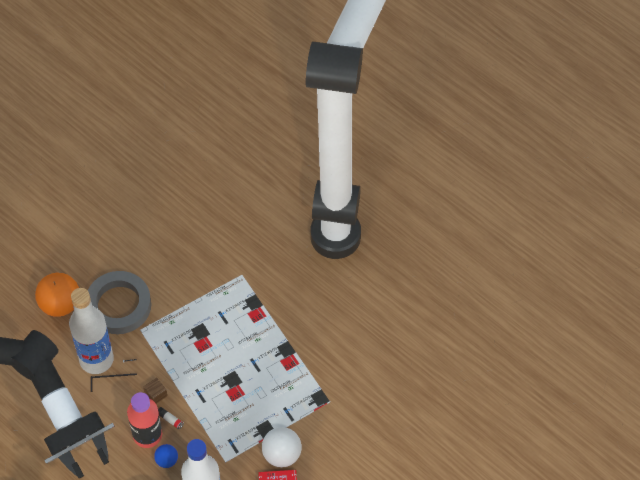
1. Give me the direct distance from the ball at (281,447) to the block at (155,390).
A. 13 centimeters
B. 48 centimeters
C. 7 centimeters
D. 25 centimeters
D.
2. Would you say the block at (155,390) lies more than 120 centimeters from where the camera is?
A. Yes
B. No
A.
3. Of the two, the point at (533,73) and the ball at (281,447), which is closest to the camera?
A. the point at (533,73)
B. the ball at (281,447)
B.
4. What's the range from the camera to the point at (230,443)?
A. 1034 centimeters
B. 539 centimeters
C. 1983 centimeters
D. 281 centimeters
D.
